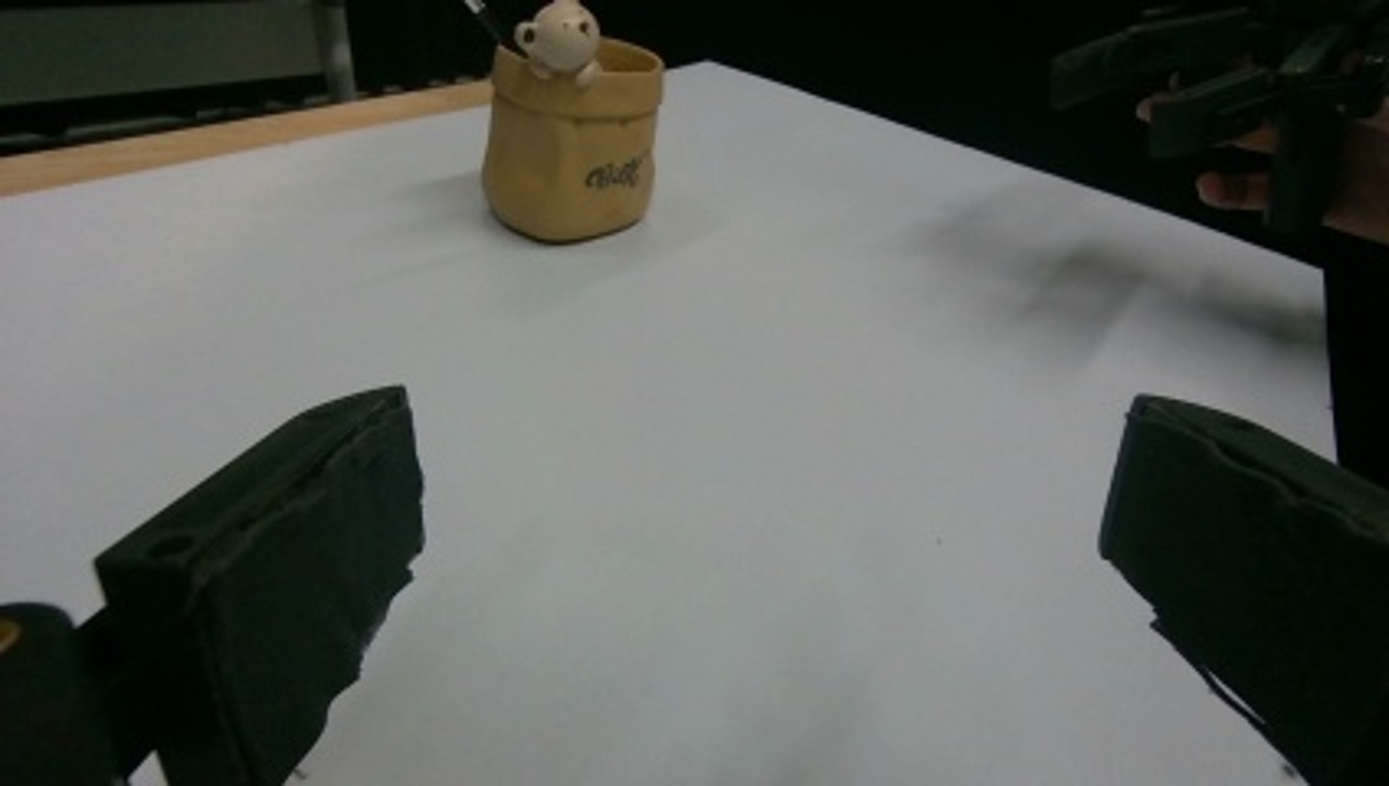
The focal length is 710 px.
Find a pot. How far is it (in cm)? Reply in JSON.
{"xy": [574, 149], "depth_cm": 30.9}
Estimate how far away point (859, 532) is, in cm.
21.7
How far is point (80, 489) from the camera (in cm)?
18.6
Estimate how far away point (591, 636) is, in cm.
17.4
